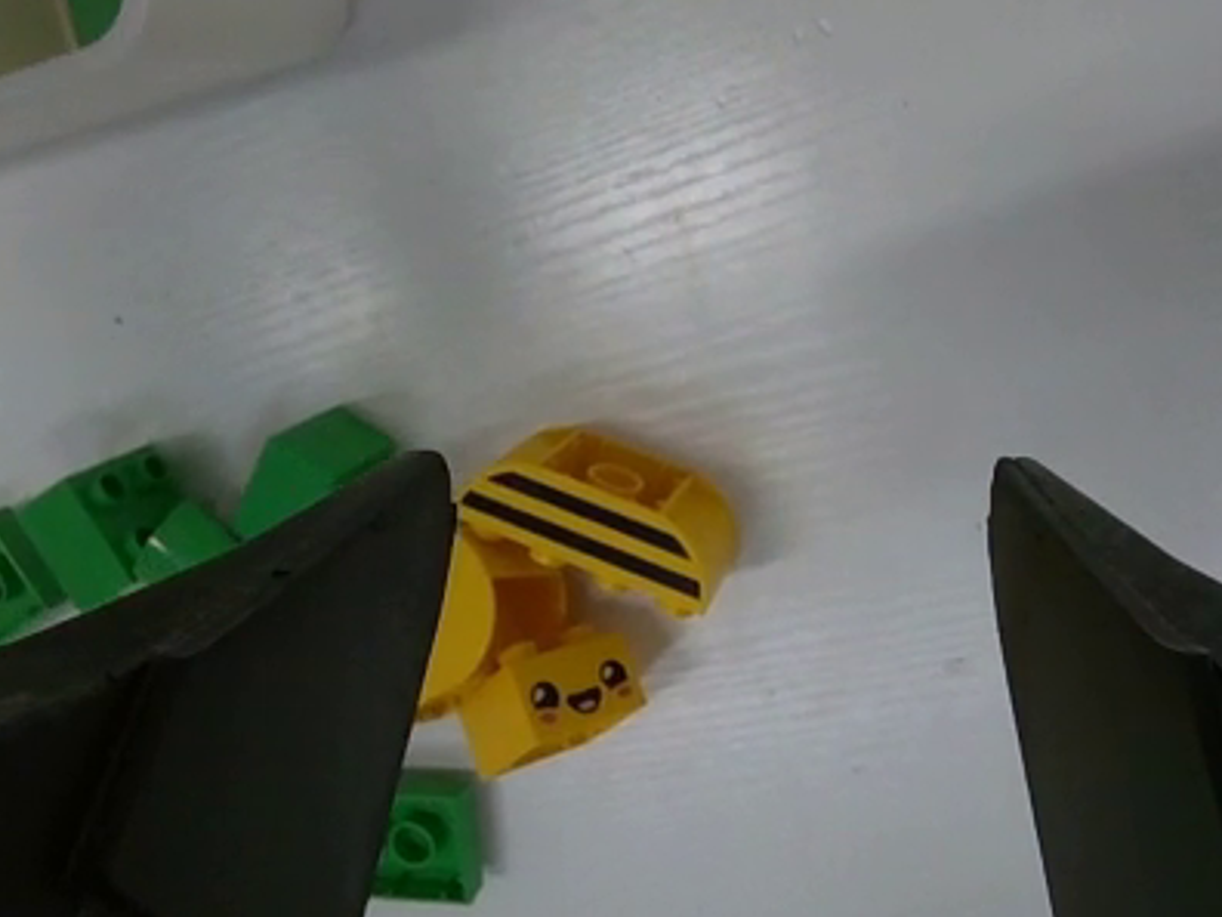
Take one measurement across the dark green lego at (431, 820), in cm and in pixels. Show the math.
Physical size ~ 3.5 cm
Edge pixels: (427, 898), (435, 772)
Apparent size = sqrt((435 - 427)**2 + (898 - 772)**2) = 126 px
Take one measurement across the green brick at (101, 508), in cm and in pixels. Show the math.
Physical size ~ 2.6 cm
Edge pixels: (81, 474), (135, 564)
Apparent size = sqrt((135 - 81)**2 + (564 - 474)**2) = 105 px
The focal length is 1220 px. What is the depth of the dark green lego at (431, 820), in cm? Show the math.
Depth = focal length * physical size / apparent size = 1220 * 3.5 / 126 = 33.9 cm
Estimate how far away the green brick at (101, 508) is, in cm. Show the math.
Depth = focal length * physical size / apparent size = 1220 * 2.6 / 105 = 30.2 cm
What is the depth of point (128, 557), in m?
0.300
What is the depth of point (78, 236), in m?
0.317
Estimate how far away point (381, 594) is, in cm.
12.3
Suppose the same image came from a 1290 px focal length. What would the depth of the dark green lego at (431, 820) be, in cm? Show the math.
Depth = focal length * physical size / apparent size = 1290 * 3.5 / 126 = 35.8 cm
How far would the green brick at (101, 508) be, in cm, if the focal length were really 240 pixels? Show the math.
Depth = focal length * physical size / apparent size = 240 * 2.6 / 105 = 5.9 cm
